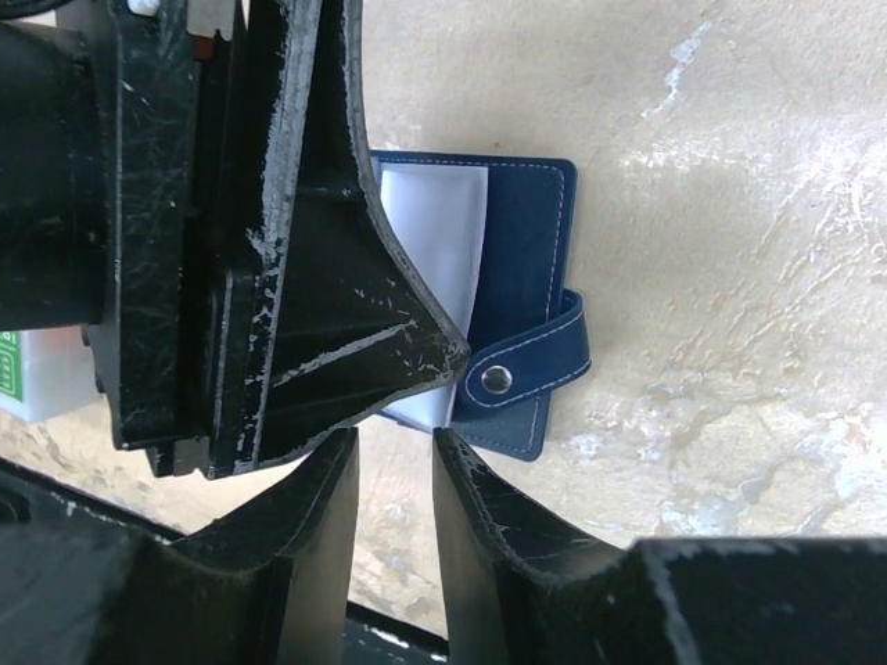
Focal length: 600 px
depth of the card holder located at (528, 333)
The card holder sits about 194 mm away.
Is the gripper more to the left than the card holder is? Write 1 for yes and 0 for no.
1
